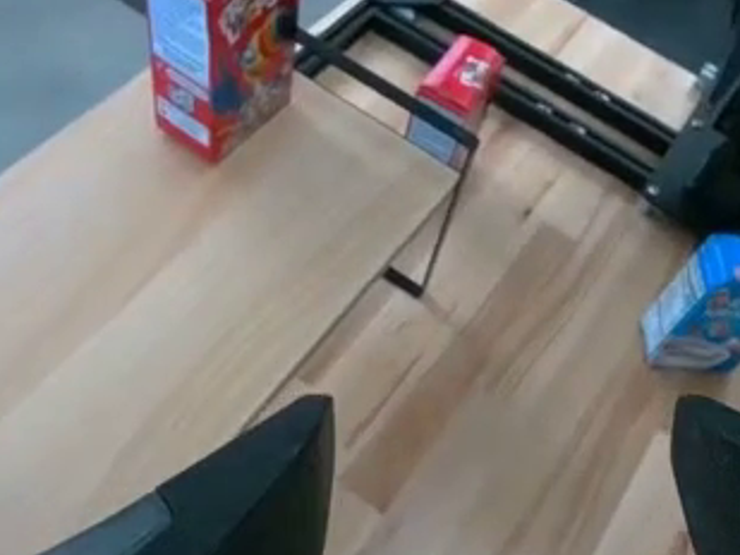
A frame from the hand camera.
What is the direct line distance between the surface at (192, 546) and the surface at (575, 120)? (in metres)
around 0.702 metres
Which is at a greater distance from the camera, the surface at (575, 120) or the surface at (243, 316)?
the surface at (575, 120)
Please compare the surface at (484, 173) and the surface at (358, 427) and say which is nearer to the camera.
the surface at (358, 427)
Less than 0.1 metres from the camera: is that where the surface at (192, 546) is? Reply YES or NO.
YES
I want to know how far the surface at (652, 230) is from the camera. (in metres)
around 0.674 metres
